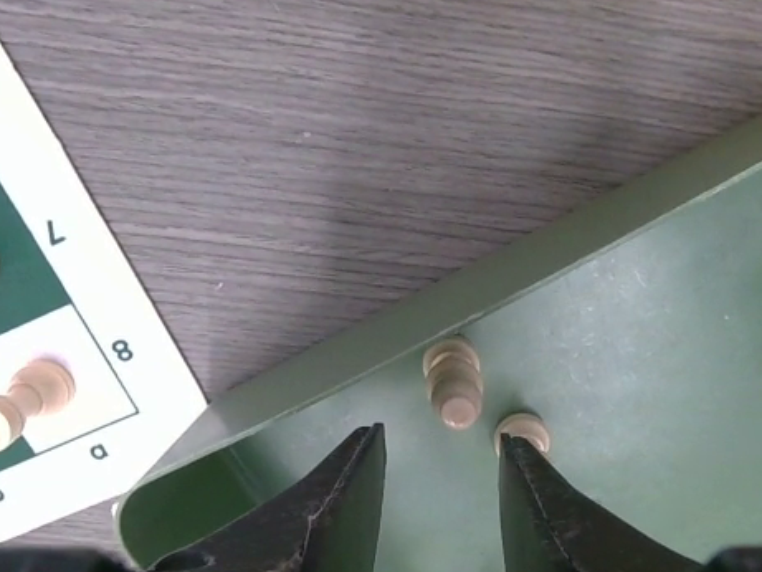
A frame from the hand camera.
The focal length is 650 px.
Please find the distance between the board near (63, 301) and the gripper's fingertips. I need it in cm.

The board near (63, 301) is located 12 centimeters from the end effector's fingertips.

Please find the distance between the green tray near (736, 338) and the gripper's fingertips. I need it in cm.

The green tray near (736, 338) is located 10 centimeters from the end effector's fingertips.

